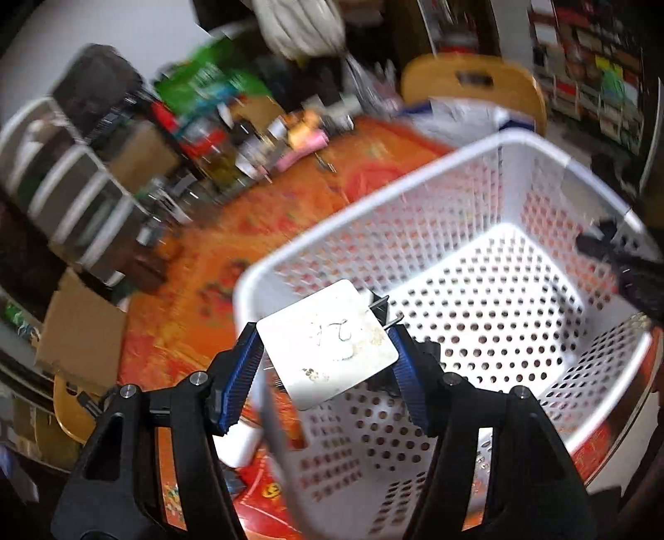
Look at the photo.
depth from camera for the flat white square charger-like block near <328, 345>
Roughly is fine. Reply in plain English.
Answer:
From the lens, the flat white square charger-like block near <328, 345> is about 114 mm away.
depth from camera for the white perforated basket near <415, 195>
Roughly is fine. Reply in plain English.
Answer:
From the lens, the white perforated basket near <415, 195> is about 225 mm away.
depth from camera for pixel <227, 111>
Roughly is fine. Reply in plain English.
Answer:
From the lens, pixel <227, 111> is about 894 mm away.
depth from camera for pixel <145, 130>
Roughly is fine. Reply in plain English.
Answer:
From the lens, pixel <145, 130> is about 742 mm away.
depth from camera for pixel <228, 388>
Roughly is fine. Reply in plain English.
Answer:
From the lens, pixel <228, 388> is about 74 mm away.
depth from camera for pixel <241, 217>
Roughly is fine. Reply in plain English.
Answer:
From the lens, pixel <241, 217> is about 565 mm away.
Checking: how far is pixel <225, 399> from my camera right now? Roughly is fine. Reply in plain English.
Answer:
In this image, the depth of pixel <225, 399> is roughly 69 mm.
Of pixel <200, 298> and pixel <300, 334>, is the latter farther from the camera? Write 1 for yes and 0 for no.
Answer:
0
